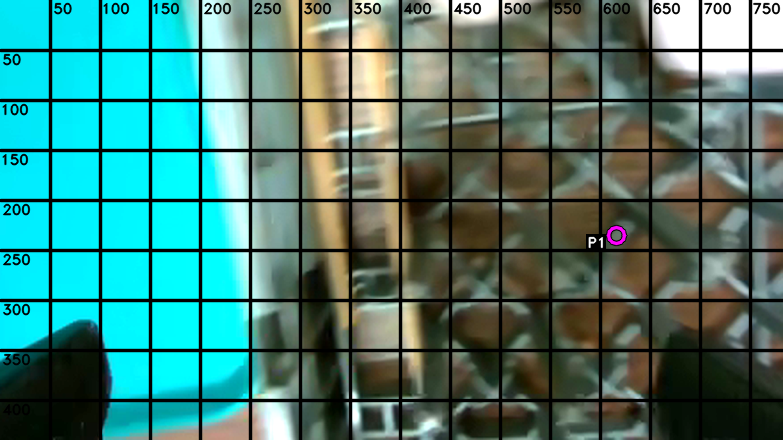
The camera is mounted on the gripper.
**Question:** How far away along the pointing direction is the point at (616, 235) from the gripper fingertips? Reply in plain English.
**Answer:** The remaining forward travel before the fingers are even with the point at (616, 235) is 16.3 centimeters.

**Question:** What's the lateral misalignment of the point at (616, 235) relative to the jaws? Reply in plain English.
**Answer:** The off-center distance of the point at (616, 235) from the gripper centerline is 11.3 centimeters to the right.

